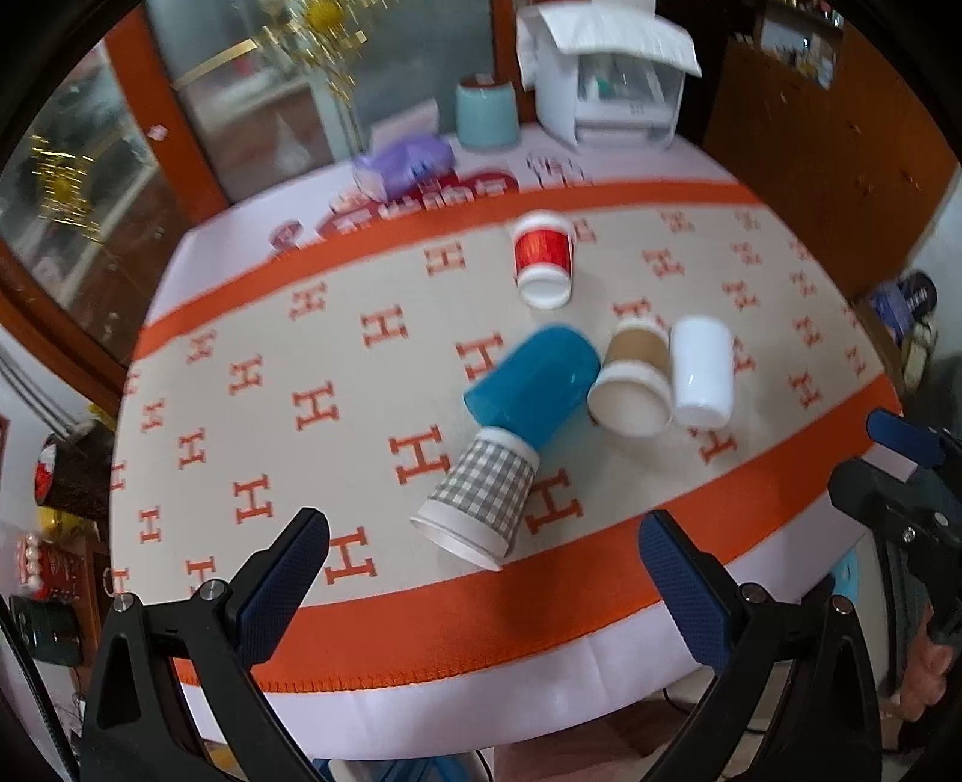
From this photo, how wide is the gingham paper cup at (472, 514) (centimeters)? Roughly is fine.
6 cm

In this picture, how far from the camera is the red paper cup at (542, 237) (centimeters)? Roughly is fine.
33 cm

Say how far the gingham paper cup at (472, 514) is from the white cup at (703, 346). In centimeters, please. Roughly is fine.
24 cm

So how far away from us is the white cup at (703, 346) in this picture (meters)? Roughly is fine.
0.28 m

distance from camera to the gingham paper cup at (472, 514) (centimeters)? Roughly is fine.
22 cm

